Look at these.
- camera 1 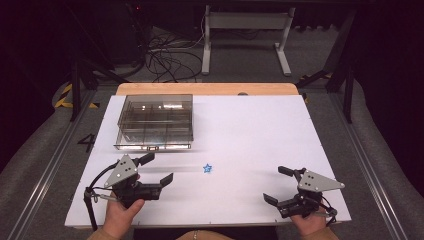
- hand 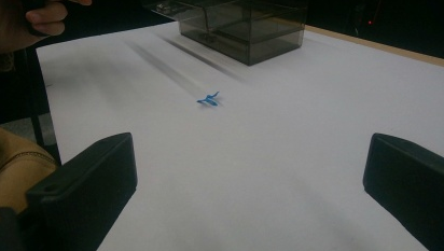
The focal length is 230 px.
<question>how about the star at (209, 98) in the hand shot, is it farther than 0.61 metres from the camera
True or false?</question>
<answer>False.</answer>
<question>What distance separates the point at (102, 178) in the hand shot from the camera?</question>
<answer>Approximately 0.07 metres.</answer>
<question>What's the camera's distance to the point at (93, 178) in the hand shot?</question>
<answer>Approximately 0.07 metres.</answer>
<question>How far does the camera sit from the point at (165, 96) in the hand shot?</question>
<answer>Approximately 0.31 metres.</answer>
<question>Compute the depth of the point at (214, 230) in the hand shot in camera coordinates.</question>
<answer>Approximately 0.16 metres.</answer>
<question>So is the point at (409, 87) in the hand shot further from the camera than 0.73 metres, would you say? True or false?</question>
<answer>False.</answer>
